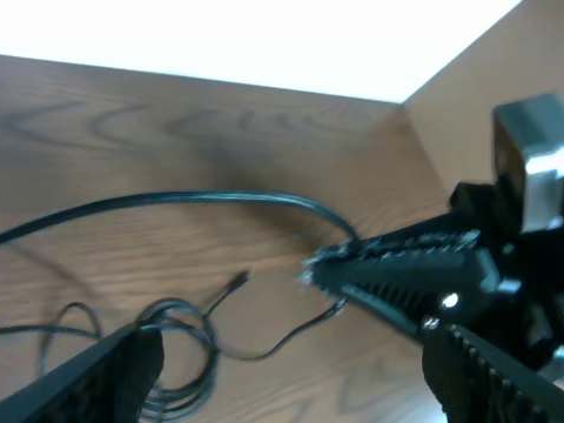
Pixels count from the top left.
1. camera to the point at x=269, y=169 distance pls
25.6 in
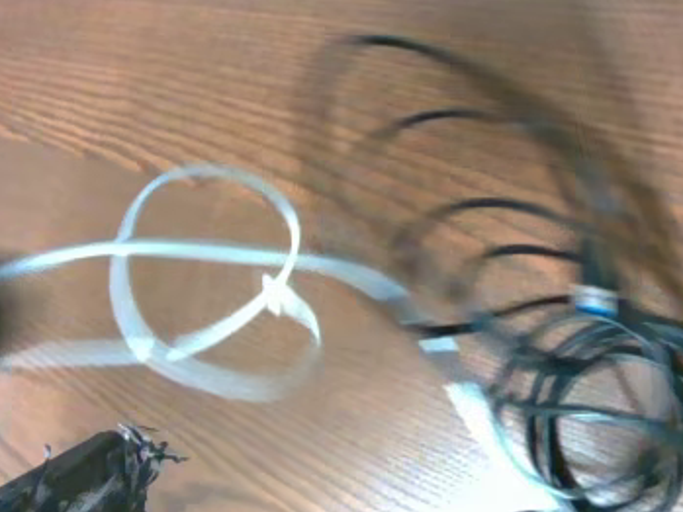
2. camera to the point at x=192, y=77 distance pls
20.6 in
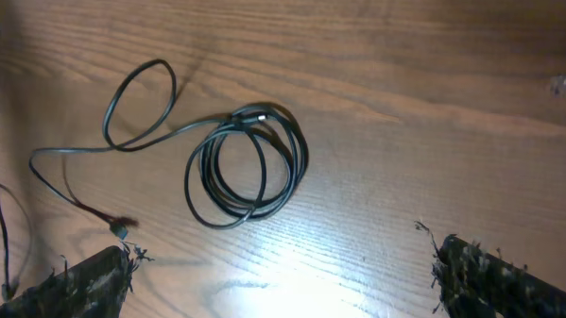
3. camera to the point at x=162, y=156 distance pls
13.9 in
